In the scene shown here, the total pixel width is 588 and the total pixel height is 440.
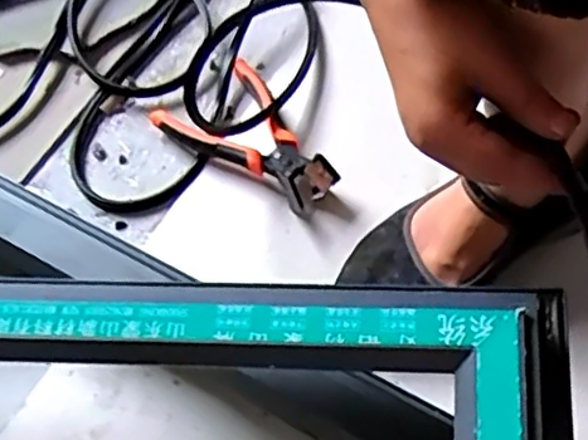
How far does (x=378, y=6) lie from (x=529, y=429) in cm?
22.3

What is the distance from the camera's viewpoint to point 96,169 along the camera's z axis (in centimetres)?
69.2

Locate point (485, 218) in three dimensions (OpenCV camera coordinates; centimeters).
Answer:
(13.3, -0.1, 53.0)

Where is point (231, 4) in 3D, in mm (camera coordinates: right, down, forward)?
(-59, -207, 782)

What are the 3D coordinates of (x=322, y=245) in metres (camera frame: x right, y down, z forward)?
(0.024, 0.021, 0.624)

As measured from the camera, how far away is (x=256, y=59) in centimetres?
73.5

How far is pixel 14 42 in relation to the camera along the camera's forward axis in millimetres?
745

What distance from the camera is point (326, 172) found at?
626 millimetres

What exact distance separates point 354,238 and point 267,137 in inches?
4.42

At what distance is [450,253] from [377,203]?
0.118 meters

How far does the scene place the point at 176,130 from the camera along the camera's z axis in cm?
69.2

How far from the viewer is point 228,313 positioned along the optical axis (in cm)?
41.4

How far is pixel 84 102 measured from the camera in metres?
0.721

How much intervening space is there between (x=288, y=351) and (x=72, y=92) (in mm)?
428

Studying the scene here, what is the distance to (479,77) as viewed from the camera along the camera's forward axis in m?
0.386

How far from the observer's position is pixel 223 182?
689 millimetres

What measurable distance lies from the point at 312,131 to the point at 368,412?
0.253 m
